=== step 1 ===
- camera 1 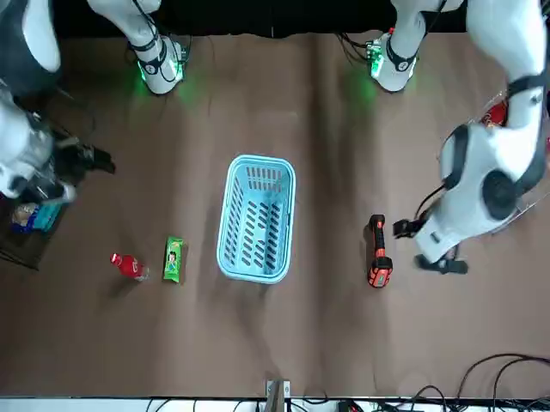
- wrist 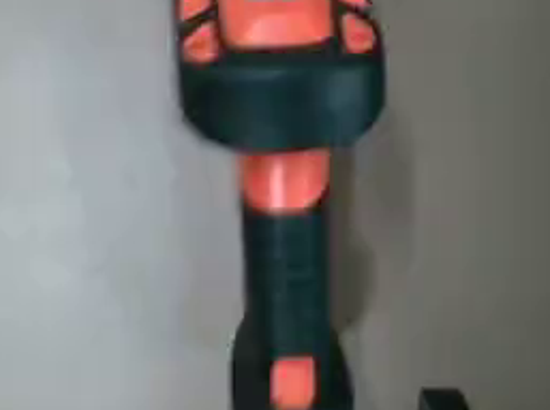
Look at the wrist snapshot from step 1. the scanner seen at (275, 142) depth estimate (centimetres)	26
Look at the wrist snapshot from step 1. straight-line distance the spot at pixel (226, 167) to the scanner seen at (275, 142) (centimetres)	10
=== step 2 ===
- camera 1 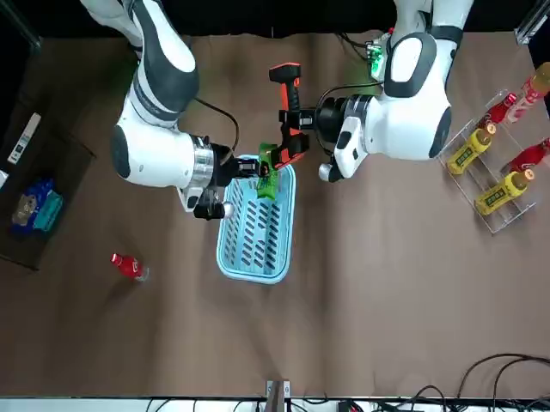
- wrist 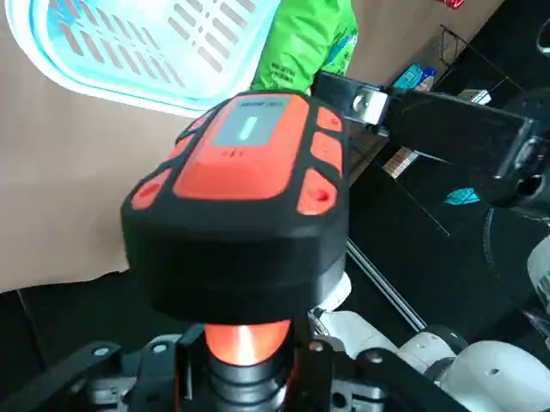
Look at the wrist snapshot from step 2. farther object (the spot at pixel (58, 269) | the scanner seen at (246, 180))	spot at pixel (58, 269)
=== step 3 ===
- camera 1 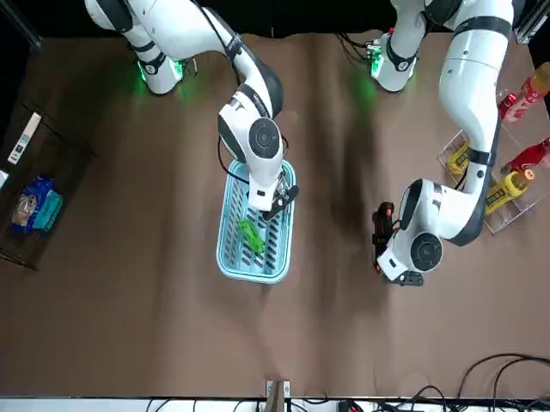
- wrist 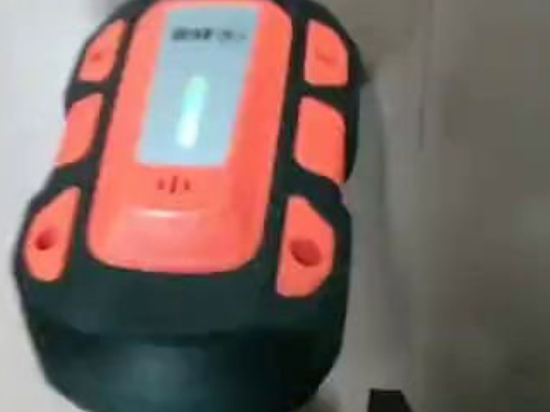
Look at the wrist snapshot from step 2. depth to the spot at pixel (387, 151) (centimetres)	126
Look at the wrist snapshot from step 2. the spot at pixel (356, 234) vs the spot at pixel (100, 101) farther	spot at pixel (356, 234)
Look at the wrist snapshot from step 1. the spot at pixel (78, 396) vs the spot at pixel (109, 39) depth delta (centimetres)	6
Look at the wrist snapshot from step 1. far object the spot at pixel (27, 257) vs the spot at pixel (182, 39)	spot at pixel (27, 257)
